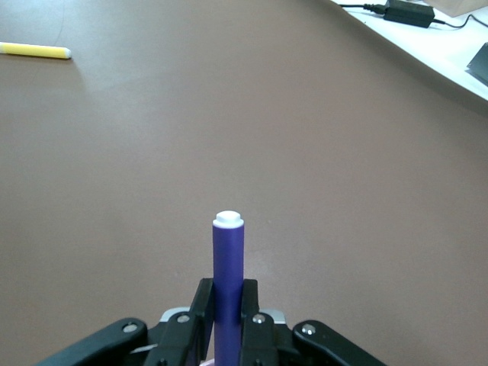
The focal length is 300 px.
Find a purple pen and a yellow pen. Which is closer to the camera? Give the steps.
Purple pen: at (227, 224), depth ≈ 13.7 cm
Yellow pen: at (14, 49), depth ≈ 44.5 cm
Depths: 13.7 < 44.5
Closer: purple pen
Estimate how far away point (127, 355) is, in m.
0.104
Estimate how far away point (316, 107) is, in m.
0.445
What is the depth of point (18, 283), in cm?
27.1
